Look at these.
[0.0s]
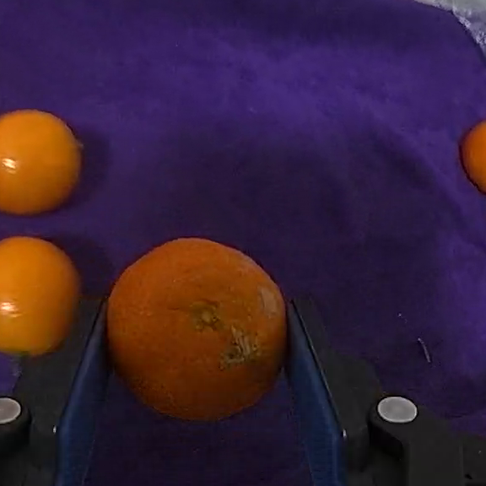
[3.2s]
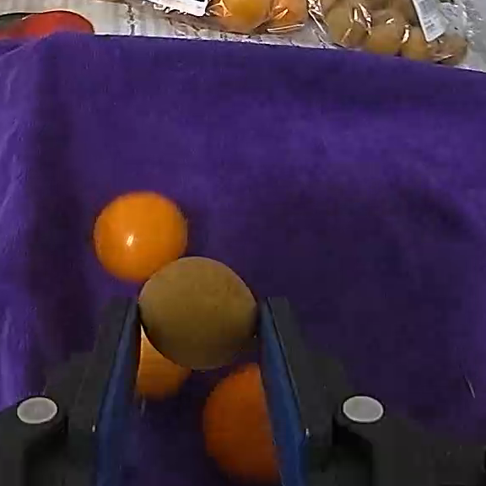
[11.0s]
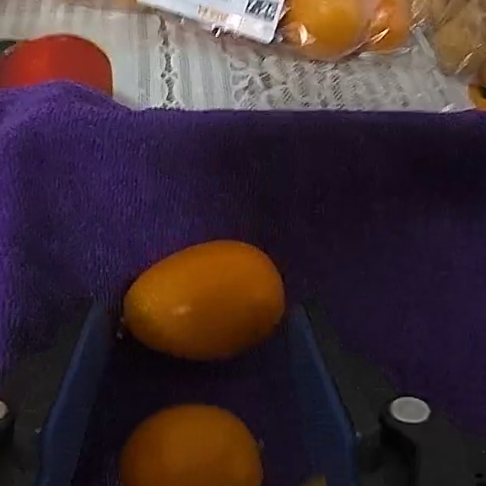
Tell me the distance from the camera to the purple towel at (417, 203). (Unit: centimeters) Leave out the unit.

17.3

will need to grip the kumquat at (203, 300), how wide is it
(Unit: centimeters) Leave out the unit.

3.9

